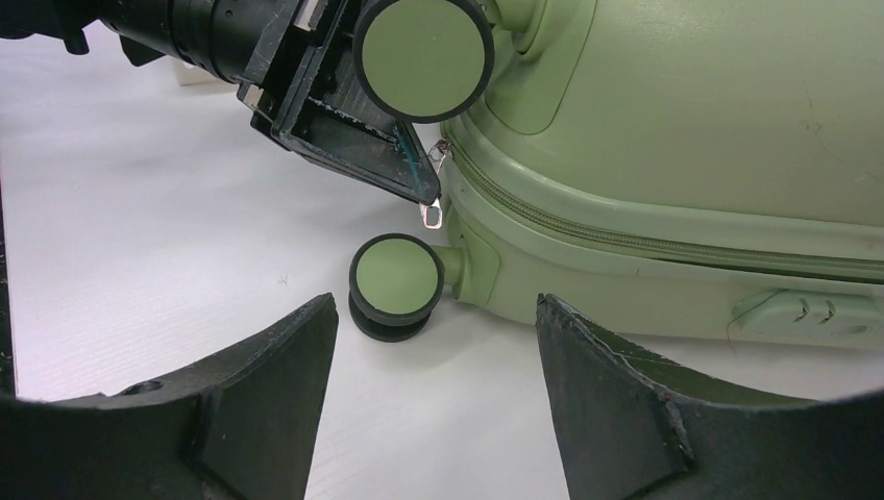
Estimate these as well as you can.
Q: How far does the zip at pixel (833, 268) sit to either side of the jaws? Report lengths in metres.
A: right: 0.200m
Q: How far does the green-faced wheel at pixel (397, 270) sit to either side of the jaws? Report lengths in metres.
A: left: 0.022m
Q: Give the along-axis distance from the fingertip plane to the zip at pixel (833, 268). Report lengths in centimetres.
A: around 5.5cm
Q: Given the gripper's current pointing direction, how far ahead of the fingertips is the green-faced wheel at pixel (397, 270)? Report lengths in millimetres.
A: around 72mm
